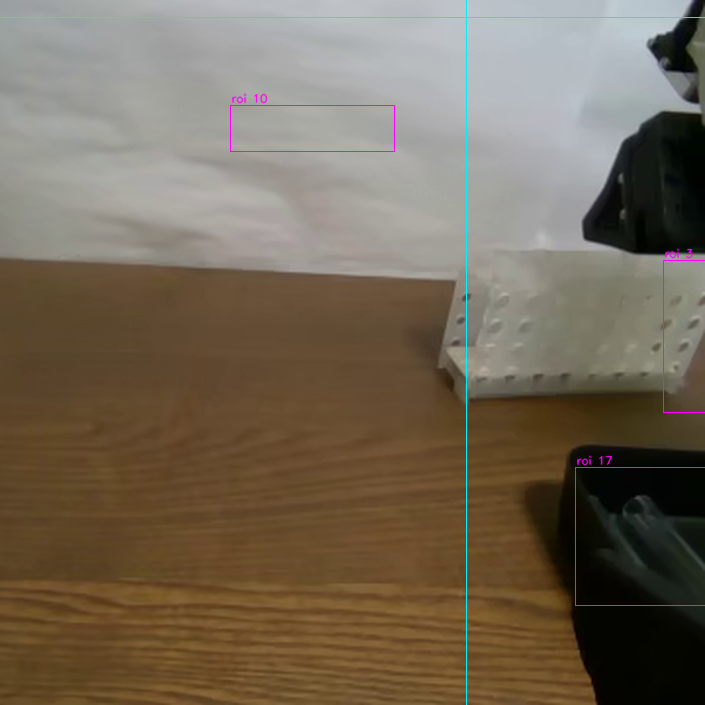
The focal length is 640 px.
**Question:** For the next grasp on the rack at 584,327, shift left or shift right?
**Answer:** right

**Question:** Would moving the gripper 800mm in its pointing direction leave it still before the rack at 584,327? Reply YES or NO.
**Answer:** NO

